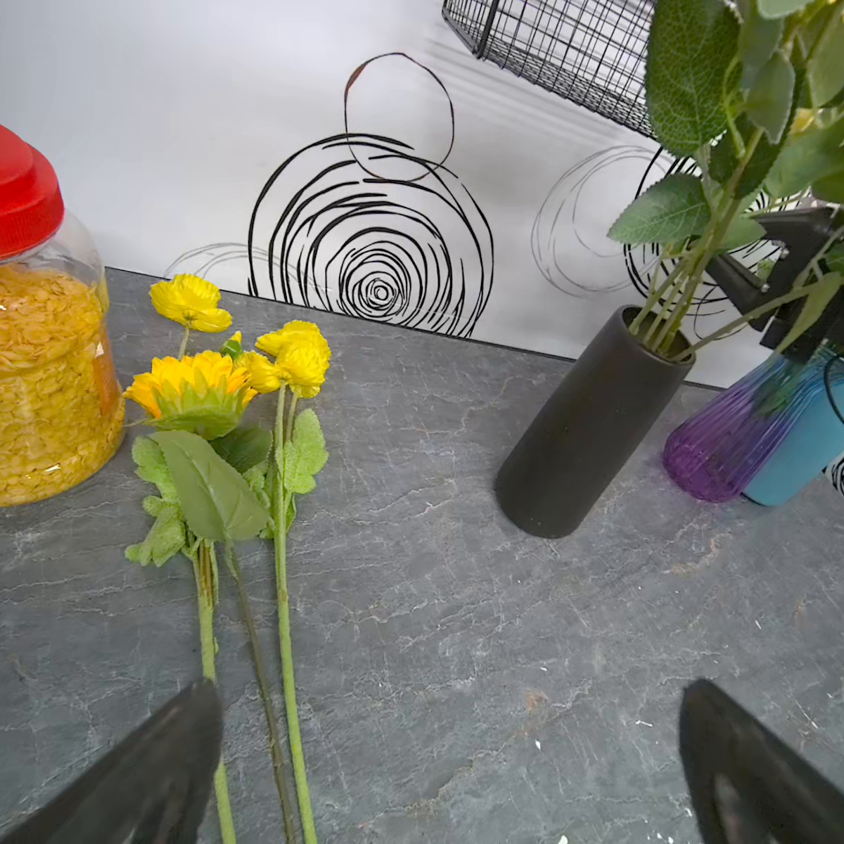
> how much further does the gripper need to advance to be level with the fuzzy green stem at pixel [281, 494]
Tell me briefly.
Around 25.6 centimetres forward.
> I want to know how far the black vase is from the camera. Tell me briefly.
About 36.1 centimetres.
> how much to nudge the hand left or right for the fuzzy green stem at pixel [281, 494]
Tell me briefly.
Roughly 13.8 centimetres left.
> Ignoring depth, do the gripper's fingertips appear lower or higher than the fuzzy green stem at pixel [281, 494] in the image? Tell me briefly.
In the image, the gripper's fingertips appear lower than the fuzzy green stem at pixel [281, 494].
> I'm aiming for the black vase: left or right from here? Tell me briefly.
Easy: right.
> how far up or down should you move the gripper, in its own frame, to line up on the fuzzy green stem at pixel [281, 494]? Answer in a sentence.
The gripper should go 13.0 centimetres down.
